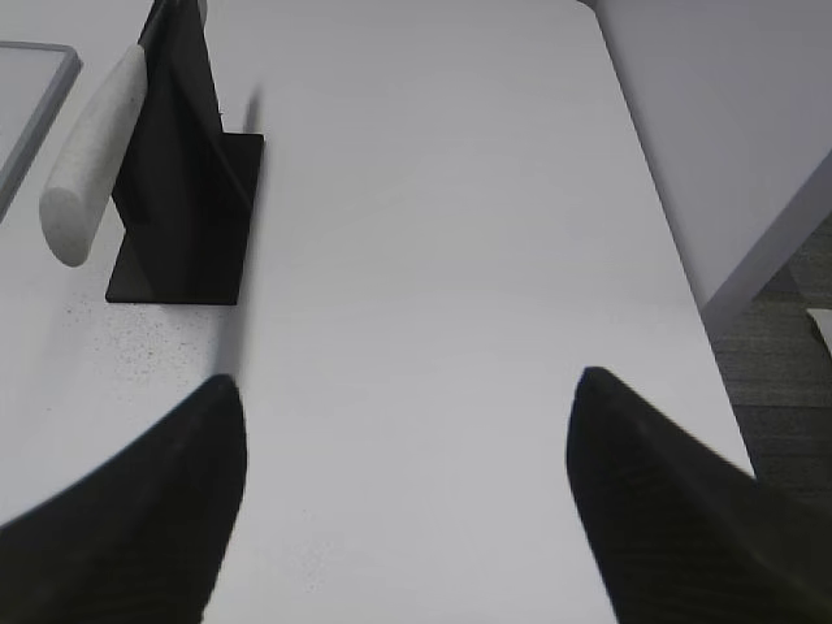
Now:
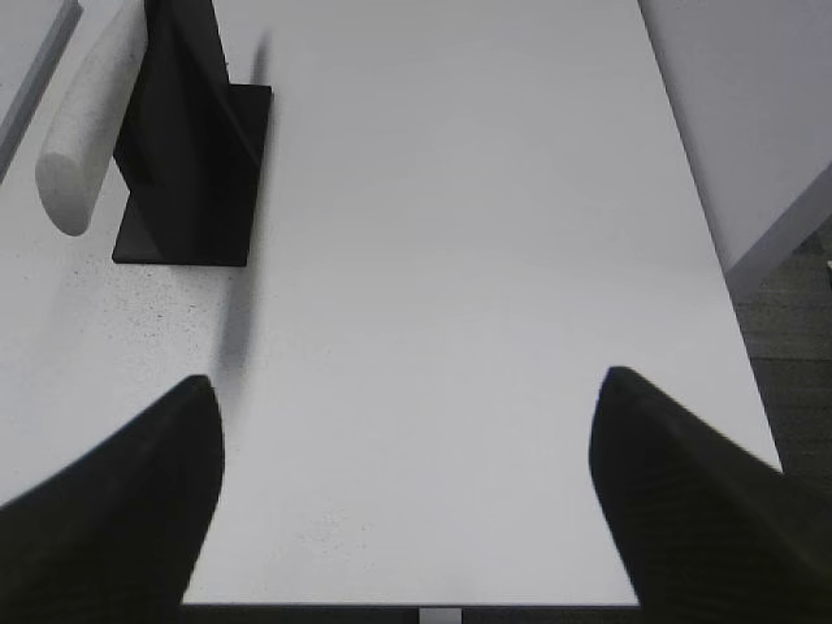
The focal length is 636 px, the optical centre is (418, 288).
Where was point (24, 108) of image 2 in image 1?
[23, 156]
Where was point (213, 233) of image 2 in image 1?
[205, 273]
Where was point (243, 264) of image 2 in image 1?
[234, 303]
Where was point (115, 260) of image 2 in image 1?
[108, 300]
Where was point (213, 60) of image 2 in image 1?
[208, 108]
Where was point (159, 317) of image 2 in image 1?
[150, 354]
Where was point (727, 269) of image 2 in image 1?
[702, 305]
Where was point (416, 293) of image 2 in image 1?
[403, 329]
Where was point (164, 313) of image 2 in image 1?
[155, 351]
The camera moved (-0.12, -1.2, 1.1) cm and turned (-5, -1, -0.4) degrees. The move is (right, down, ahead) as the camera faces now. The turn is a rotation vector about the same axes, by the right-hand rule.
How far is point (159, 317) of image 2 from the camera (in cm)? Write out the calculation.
Same point in image 1: (150, 354)
Lens distortion: small
With the camera's turn undone = (150, 354) rotated by (5, 1, 0.4) degrees = (164, 296)
Shift in y = 296 - 317 = -21 px
Pixels from centre = 296 - 288 = 8 px
Depth = (focal length · move down - pixels from centre · move ahead) / shift = (636 · (-1.2) - 8 · 1.1) / (-21) = (-763.2 - 8.8) / (-21) = -772 / (-21) = 36.8 cm
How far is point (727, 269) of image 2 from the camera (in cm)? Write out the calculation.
Same point in image 1: (702, 305)
Lens distortion: small
With the camera's turn undone = (702, 305) rotated by (5, 1, 0.4) degrees = (716, 251)
Shift in y = 251 - 269 = -18 px
Pixels from centre = 251 - 288 = -37 px
Depth = (focal length · move down - pixels from centre · move ahead) / shift = (636 · (-1.2) - (-37) · 1.1) / (-18) = (-763.2 - (-40.7)) / (-18) = -722.5 / (-18) = 40.1 cm
